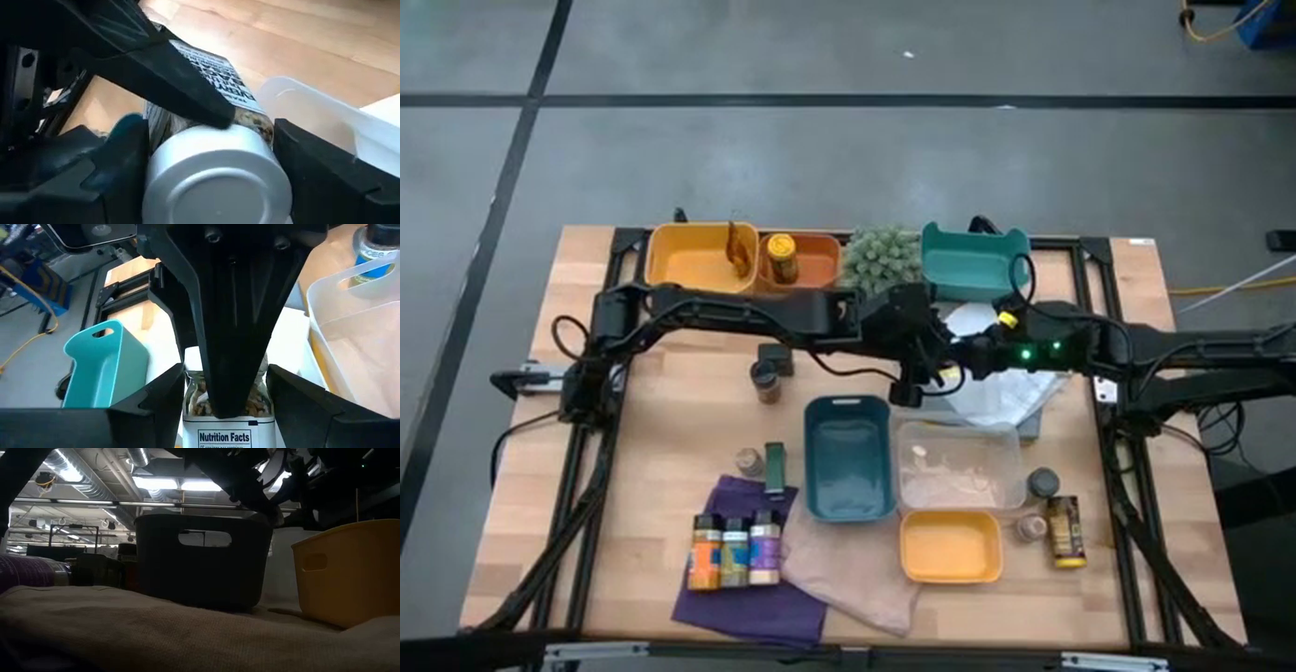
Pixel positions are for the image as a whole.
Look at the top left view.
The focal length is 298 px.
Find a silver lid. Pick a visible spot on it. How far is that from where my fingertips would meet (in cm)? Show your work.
Where the fingertips would meet: pixel (214, 133), depth ≈ 10.9 cm
Silver lid: pixel (213, 192), depth ≈ 8.1 cm
Forward = object depth - fingertip depth = 8.1 - 10.9 = -2.8 cm
Right of the fingertips ≈ -0.3 cm
Down from the fingertips ≈ 1.1 cm
Distance = sqrt(forward^2 + right^2 + down^2) = sqrt((-2.8)^2 + (-0.3)^2 + 1.1^2) = 3.0 cm
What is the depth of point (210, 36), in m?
0.427
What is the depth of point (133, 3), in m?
0.117
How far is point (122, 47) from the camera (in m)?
0.093
